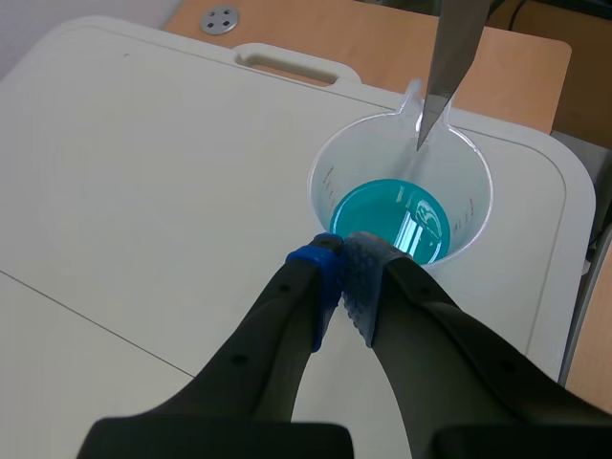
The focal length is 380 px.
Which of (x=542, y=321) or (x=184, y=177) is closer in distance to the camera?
(x=542, y=321)

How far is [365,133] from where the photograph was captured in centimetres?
22.7

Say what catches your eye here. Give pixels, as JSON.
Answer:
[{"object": "filled beaker", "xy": [325, 177]}]

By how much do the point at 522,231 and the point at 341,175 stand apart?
0.136 meters

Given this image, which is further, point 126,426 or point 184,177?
point 184,177

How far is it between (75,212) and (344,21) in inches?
23.01

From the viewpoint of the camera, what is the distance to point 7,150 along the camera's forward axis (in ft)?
1.152

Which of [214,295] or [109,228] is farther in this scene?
[109,228]

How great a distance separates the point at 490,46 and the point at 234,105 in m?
0.473

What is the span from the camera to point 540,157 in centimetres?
28.4

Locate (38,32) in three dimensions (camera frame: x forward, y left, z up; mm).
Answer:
(527, 383, 288)

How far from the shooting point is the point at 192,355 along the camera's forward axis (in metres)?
0.258

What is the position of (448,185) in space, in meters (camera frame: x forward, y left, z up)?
(0.230, -0.085, 0.032)

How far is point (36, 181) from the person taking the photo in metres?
0.333

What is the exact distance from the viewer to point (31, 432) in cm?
25.1

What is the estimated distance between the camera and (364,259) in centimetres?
10.6

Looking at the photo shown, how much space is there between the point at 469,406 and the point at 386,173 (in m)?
0.214

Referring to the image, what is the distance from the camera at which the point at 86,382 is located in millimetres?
259
